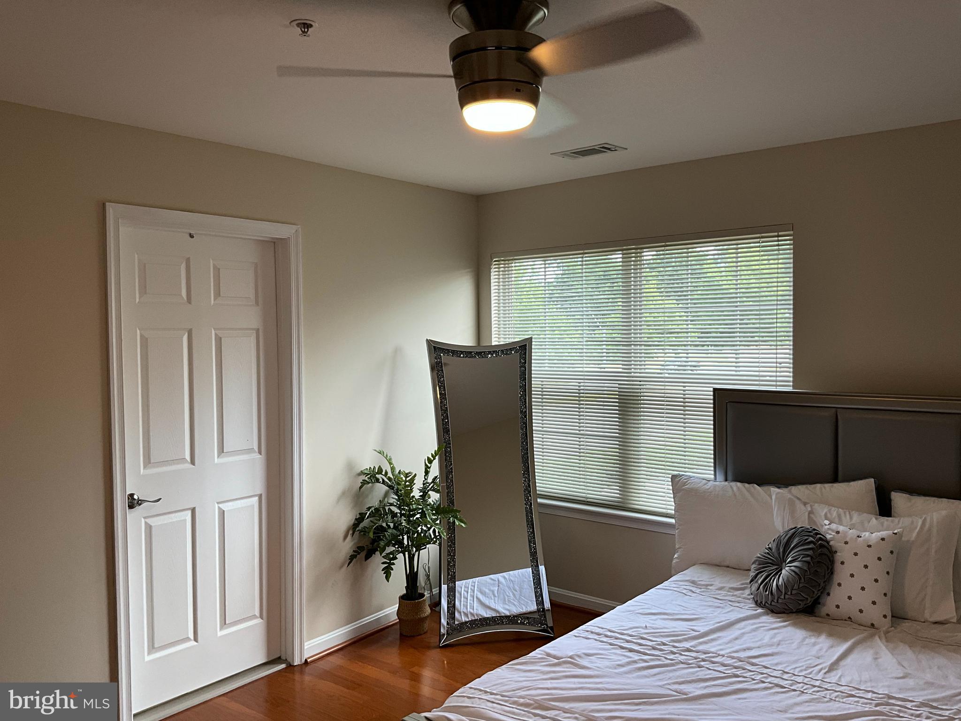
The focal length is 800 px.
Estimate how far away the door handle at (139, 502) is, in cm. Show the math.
Edge pixels: (126, 500), (161, 500)
Physical size ≈ 14.4 cm
Size in pixels = 161 - 126 = 35 px
Depth = focal length × physical size / size in pixels = 800 × 14.4 / 35 = 329.1 cm
